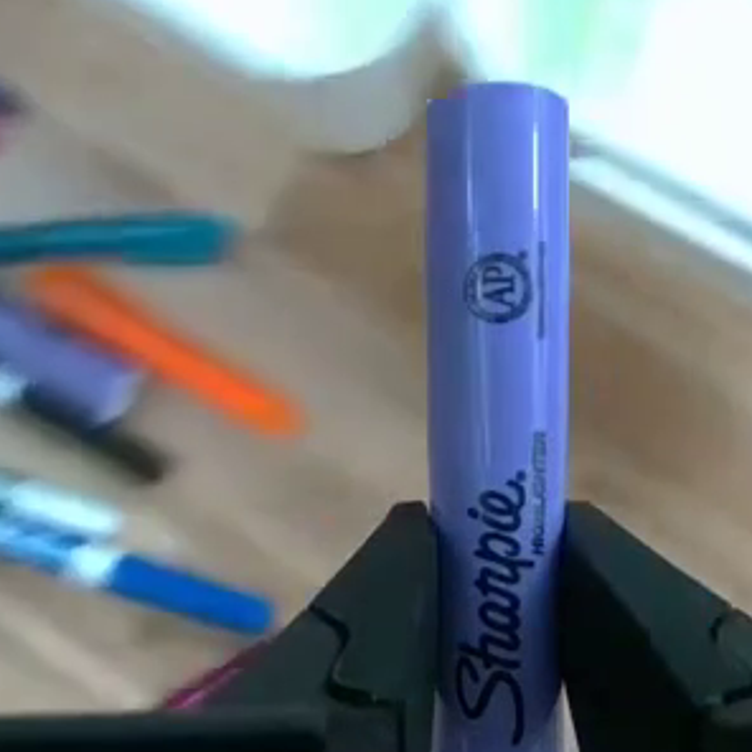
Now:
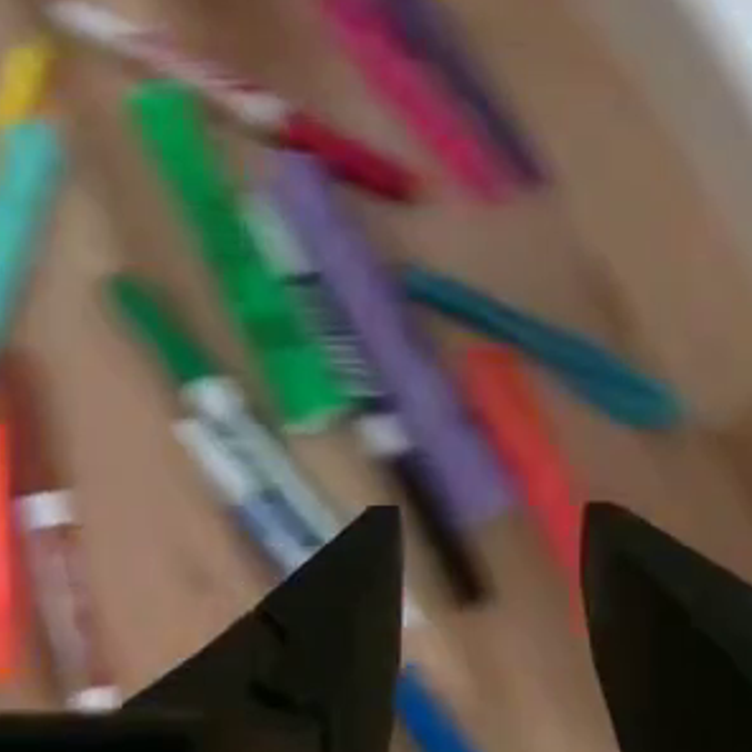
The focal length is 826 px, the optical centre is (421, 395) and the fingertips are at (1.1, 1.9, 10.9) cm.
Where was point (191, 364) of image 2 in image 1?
out of view
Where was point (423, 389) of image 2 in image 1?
[9, 332]
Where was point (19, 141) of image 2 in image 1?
out of view
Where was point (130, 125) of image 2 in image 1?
out of view
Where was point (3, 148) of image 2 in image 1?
out of view
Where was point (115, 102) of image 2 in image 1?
out of view
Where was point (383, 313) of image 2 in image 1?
out of view
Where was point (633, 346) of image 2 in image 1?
[168, 200]
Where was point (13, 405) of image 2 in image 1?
out of view
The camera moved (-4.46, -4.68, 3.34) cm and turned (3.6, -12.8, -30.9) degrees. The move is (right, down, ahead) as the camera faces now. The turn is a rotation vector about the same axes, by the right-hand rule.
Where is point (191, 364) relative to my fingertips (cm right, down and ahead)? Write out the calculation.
In image 1: out of view, so can't triangulate
Estimated depth ≈ 24.8 cm
Right of the camera = (x − centre x) × depth ÷ focal length = (191 − 421) × 24.8 ÷ 826 = -6.9 cm
Down from the camera = (y − centre y) × depth ÷ focal length = (364 − 395) × 24.8 ÷ 826 = -0.9 cm
From the fingertips = (right, down, depth) − fingertips = (-6.9, -0.9, 24.8) − (1.1, 1.9, 10.9) = (-8.0, -2.8, 13.9) cm
Between the fingers? no
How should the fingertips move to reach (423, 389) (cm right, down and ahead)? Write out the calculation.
In image 1: (9, 332)
Lens distortion: small
With the camera's turn undone = (9, 332) rotated by (-3.6, 12.8, 30.9) degrees = (282, 245)
Parallax in y = 245 − 389 = -144 px
Pixels from centre = 245 − 395 = -150 px
Depth = (focal length × move down − pixels from centre × move ahead) ÷ parallax = (826 × (-4.68) − (-150) × 3.34) ÷ (-144) = (-3865.68 − (-501)) ÷ (-144) = -3364.68 ÷ (-144) = 23.4 cm
Right of the camera = (x − centre x) × depth ÷ focal length = (423 − 421) × 23.4 ÷ 826 = 0.1 cm
Down from the camera = (y − centre y) × depth ÷ focal length = (389 − 395) × 23.4 ÷ 826 = -0.2 cm
From the fingertips = (right, down, depth) − fingertips = (0.1, -0.2, 23.4) − (1.1, 1.9, 10.9) = (-1.0, -2.1, 12.5) cm
Between the fingers? no
